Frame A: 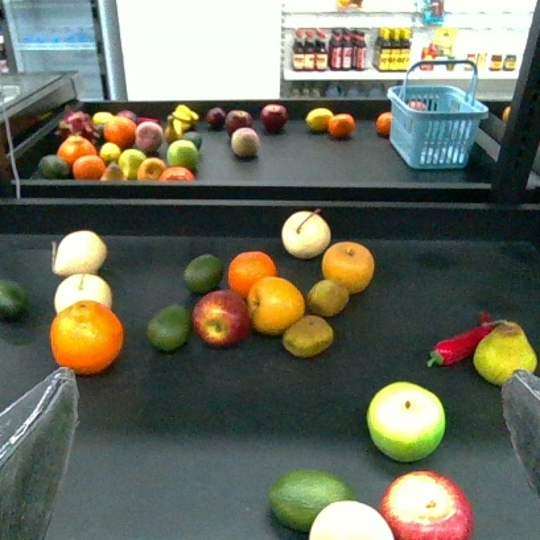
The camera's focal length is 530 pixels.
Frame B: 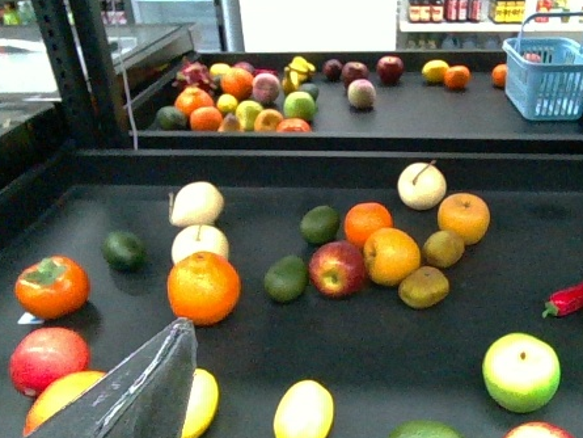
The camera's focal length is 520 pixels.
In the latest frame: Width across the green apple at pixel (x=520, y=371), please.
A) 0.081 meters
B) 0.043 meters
A)
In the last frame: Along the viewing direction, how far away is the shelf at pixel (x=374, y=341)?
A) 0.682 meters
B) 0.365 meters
A)
